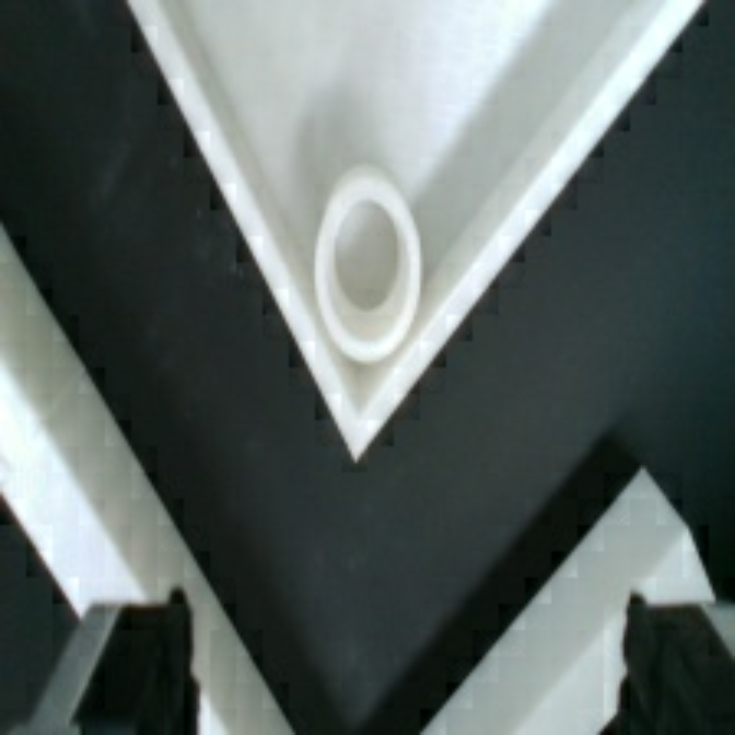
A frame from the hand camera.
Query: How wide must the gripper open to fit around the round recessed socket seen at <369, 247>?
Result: About 0.032 meters.
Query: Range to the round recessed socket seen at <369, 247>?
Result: Maybe 0.184 meters.
